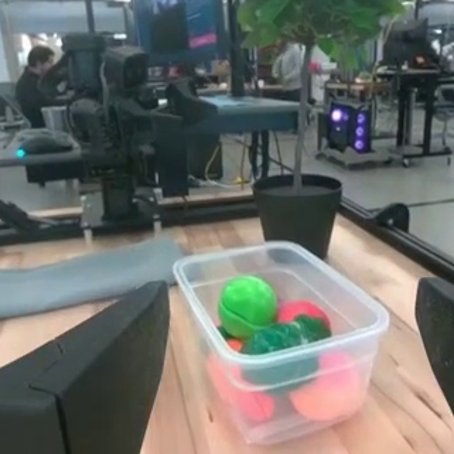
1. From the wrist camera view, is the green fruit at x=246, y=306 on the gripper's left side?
yes
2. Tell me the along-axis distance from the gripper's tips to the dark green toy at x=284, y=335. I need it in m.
Still 0.162 m.
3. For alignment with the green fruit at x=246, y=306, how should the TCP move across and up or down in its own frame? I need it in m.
The sideways and vertical offset from the gripper's axis to the green fruit at x=246, y=306 is 0.014 m to the left and 0.137 m down.
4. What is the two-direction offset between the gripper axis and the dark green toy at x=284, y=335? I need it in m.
You'd move 0.012 m to the right and 0.125 m down.
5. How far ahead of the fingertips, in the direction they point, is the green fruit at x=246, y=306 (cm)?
22.0 cm or so.
